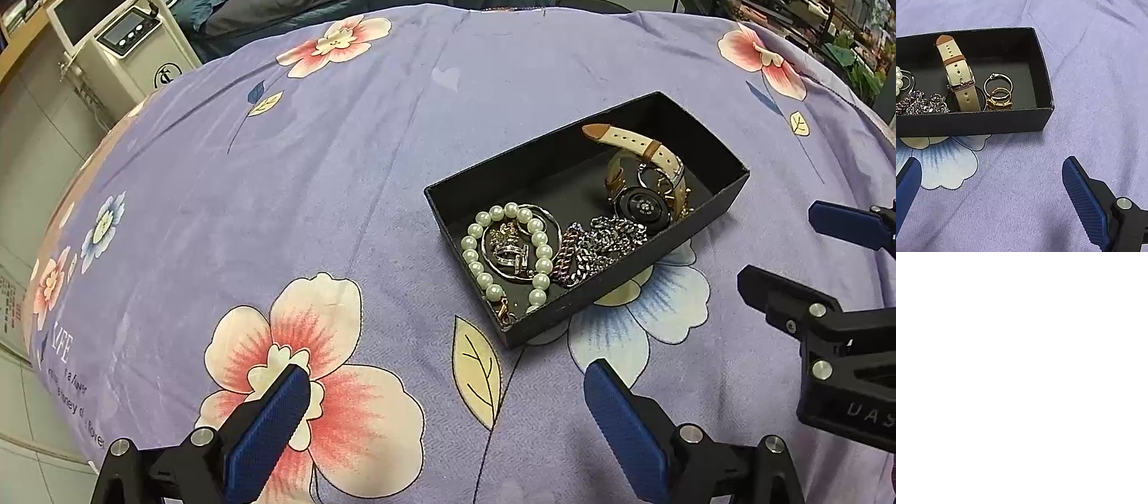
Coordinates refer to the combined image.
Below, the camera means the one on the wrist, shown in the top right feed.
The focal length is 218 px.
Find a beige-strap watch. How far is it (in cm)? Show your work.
Pixel: (957, 73)
Opposite edges: (946, 77), (971, 69)
Apparent span = √((971 − 946)² + (77 − 69)²) = 26 px
Actual span ≈ 1.9 cm
Depth = focal length × actual span ÷ apparent span = 218 × 1.9 ÷ 26 = 15.9 cm
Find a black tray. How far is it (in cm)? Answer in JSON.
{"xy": [942, 123], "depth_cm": 17.1}
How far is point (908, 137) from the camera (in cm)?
19.3
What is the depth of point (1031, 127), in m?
0.186
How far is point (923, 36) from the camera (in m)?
0.205
